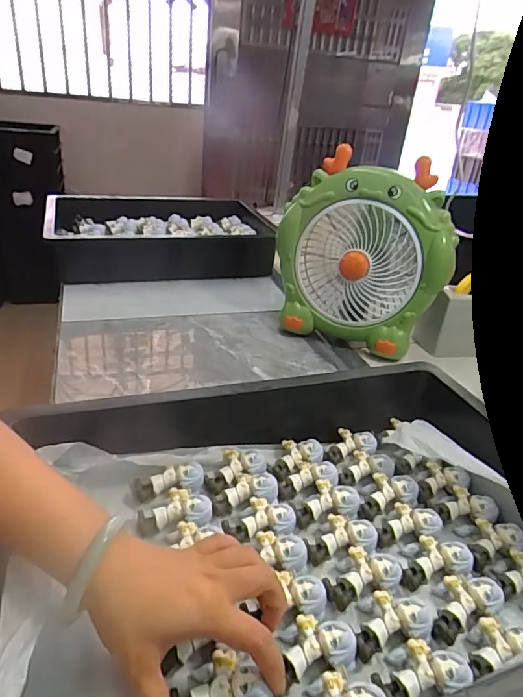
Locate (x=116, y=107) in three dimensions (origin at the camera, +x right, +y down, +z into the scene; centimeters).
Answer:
(-72.2, -120.1, 235.5)

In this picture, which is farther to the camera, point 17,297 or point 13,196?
point 17,297

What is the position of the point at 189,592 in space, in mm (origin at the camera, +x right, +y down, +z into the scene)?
(-44, 147, 284)

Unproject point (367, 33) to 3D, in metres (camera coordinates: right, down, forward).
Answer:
(0.472, -1.403, 2.105)

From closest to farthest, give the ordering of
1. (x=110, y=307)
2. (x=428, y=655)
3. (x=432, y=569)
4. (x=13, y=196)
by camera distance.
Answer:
(x=428, y=655)
(x=432, y=569)
(x=110, y=307)
(x=13, y=196)

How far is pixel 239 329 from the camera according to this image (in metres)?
0.757

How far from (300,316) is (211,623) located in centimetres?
51.1

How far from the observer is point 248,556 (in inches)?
12.69

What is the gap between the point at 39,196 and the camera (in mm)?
2175

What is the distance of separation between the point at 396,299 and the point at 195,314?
32.9 cm

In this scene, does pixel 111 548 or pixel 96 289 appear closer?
pixel 111 548

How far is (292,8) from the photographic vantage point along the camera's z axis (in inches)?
81.07

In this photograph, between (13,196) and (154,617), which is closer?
(154,617)

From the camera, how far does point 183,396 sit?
1.428ft

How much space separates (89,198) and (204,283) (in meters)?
0.367

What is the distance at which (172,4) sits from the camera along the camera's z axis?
2137mm

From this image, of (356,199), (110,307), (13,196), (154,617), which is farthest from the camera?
(13,196)

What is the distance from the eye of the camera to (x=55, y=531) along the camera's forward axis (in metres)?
0.286

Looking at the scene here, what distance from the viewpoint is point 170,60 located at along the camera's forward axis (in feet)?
7.799

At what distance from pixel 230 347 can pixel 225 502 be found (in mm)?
321

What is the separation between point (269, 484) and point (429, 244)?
0.397 m

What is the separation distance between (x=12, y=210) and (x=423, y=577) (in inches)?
93.01

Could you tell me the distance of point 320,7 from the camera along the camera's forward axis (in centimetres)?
195.9
